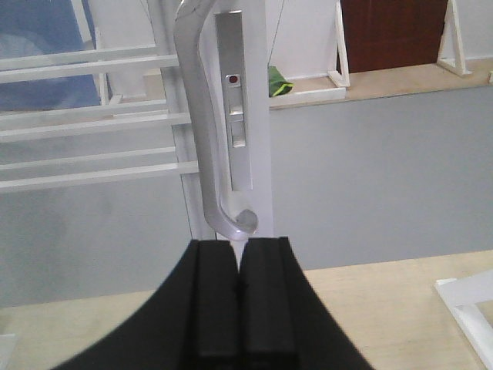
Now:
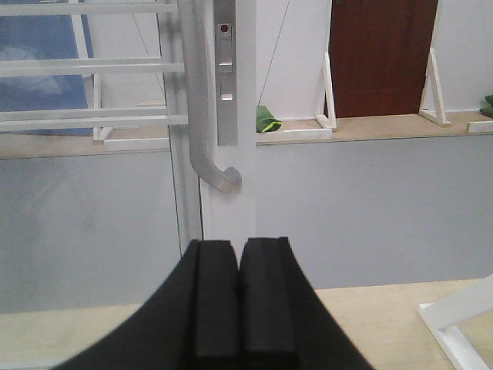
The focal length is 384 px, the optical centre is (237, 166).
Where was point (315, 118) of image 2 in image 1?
[327, 75]
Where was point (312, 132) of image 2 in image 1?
[325, 93]
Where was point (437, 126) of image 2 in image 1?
[456, 76]
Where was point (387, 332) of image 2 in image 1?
[404, 309]
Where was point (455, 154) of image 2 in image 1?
[475, 110]
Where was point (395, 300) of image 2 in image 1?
[412, 275]
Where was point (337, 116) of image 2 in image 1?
[351, 72]
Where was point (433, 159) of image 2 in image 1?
[451, 116]
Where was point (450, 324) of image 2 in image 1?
[467, 303]
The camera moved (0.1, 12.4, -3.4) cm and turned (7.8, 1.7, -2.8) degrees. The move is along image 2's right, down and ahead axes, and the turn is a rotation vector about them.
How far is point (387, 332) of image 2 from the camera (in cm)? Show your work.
Same point in image 1: (404, 309)
Lens distortion: small
Without the rotation = (404, 309) rotated by (-7.8, -1.7, 2.8) degrees = (392, 378)
Parallax in y = 378 - 332 = 46 px
Pixels from centre = 378 - 166 = 212 px
Depth = (focal length * move down - pixels from centre * move ahead) / parallax = (384 * 12.4 - 212 * (-3.4)) / 46 = (4761.6 - (-720.8)) / 46 = 5482.4 / 46 = 119.2 cm
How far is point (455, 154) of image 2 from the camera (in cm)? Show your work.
Same point in image 1: (475, 110)
Lens distortion: small
Without the rotation = (475, 110) rotated by (-7.8, -1.7, 2.8) degrees = (459, 174)
Parallax in y = 174 - 154 = 20 px
Pixels from centre = 174 - 166 = 8 px
Depth = (focal length * move down - pixels from centre * move ahead) / parallax = (384 * 12.4 - 8 * (-3.4)) / 20 = (4761.6 - (-27.2)) / 20 = 4788.8 / 20 = 239.4 cm
